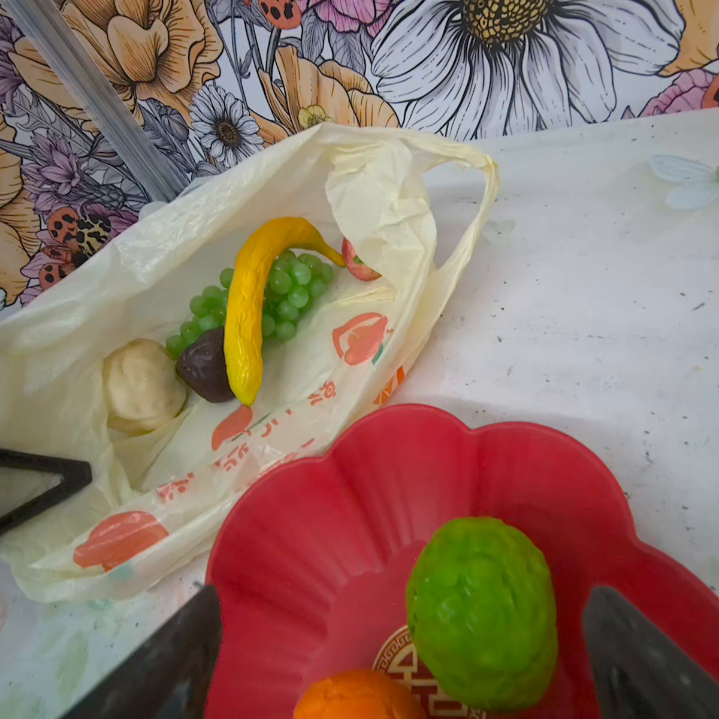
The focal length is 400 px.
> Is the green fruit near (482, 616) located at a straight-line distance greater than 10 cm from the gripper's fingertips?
no
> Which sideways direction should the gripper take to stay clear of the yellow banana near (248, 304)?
right
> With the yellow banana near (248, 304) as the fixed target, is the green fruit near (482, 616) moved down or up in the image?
up
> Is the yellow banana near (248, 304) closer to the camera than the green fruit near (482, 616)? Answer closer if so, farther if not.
farther
